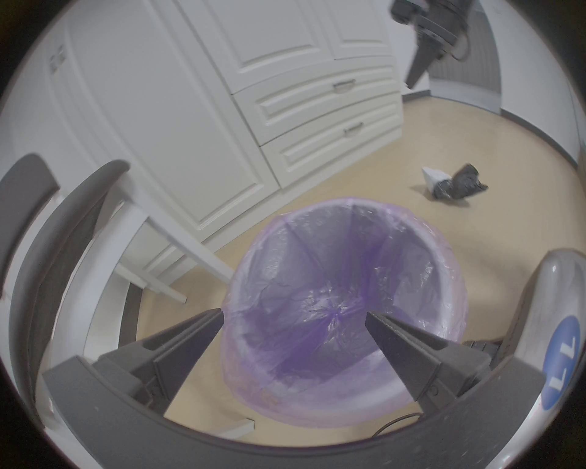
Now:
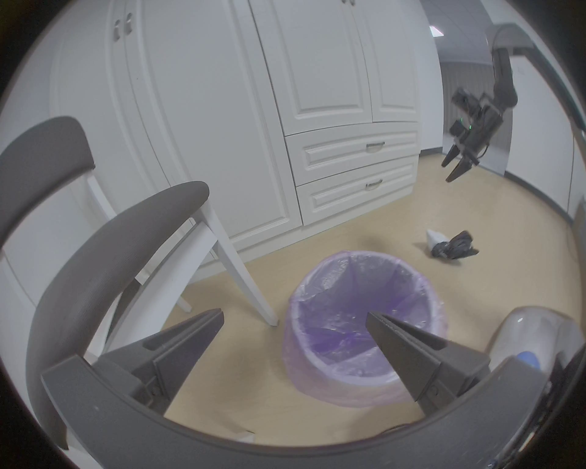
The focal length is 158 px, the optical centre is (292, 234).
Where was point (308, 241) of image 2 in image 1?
[291, 204]
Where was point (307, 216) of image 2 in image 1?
[282, 177]
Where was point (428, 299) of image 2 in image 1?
[429, 244]
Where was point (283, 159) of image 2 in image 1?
[237, 119]
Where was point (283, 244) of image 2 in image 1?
[265, 213]
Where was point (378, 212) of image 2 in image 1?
[365, 161]
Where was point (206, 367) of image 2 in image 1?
[203, 355]
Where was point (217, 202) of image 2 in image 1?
[180, 185]
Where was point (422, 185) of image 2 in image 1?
[412, 126]
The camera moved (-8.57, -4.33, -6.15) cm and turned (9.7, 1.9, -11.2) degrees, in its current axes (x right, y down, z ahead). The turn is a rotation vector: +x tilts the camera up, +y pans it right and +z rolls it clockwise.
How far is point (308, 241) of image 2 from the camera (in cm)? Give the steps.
Same point in image 1: (291, 204)
Lens distortion: small
Without the rotation = (291, 204) rotated by (-9.7, -1.9, 11.2) degrees = (289, 231)
Parallax in x = 289 − 308 = -19 px
Pixels from centre = 289 − 292 = -3 px
Depth = (focal length × move right − pixels from centre × move ahead) ÷ parallax = (158 × (-8.57) − (-3) × (-6.15)) ÷ (-19) = (-1354.06 − 18.45) ÷ (-19) = -1372.51 ÷ (-19) = 72.2 cm
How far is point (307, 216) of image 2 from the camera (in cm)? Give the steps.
Same point in image 1: (282, 177)
Lens distortion: small
Without the rotation = (282, 177) rotated by (-9.7, -1.9, 11.2) degrees = (286, 204)
Parallax in x = 286 − 307 = -21 px
Pixels from centre = 286 − 292 = -6 px
Depth = (focal length × move right − pixels from centre × move ahead) ÷ parallax = (158 × (-8.57) − (-6) × (-6.15)) ÷ (-21) = (-1354.06 − 36.9) ÷ (-21) = -1390.96 ÷ (-21) = 66.2 cm
